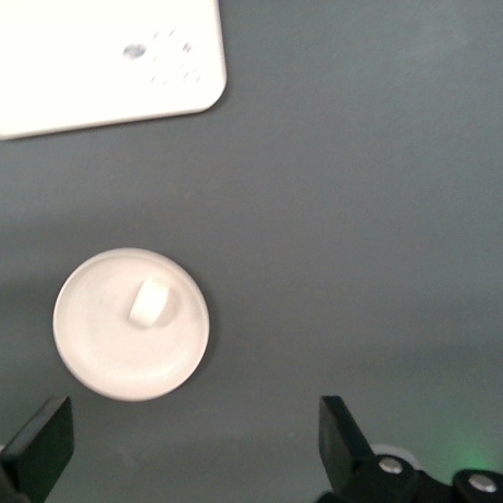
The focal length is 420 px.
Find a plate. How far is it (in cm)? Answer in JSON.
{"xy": [98, 354], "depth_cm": 55.8}
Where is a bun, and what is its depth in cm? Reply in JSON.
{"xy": [149, 301], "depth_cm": 50.6}
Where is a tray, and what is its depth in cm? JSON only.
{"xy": [84, 65], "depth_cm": 50.4}
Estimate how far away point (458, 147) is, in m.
0.517
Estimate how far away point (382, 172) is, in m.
0.523
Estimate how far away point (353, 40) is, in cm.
49.7
